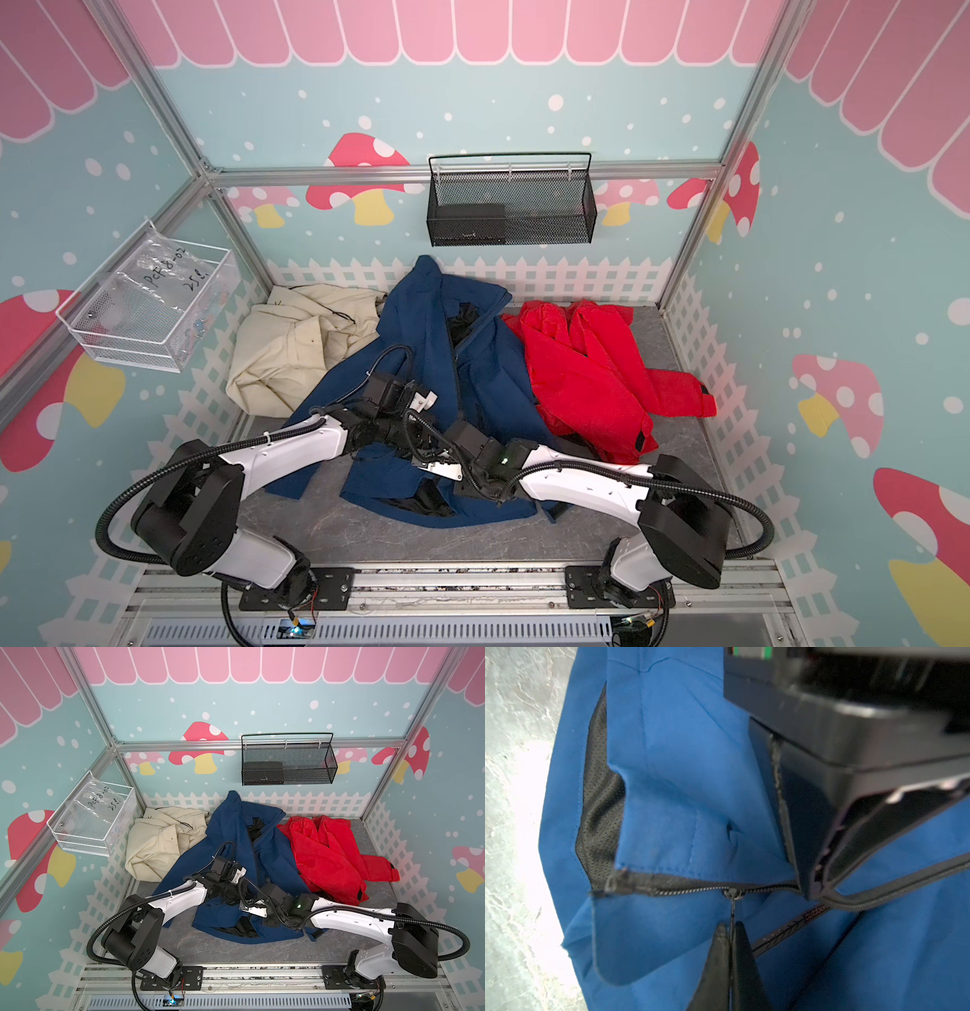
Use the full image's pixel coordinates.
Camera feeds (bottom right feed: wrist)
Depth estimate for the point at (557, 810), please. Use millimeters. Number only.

139

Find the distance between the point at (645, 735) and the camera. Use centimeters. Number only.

14

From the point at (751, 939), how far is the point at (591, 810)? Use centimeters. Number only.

14

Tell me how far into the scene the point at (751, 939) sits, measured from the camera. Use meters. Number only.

0.16

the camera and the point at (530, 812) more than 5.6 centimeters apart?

Yes

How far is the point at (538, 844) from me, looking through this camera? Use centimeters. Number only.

14

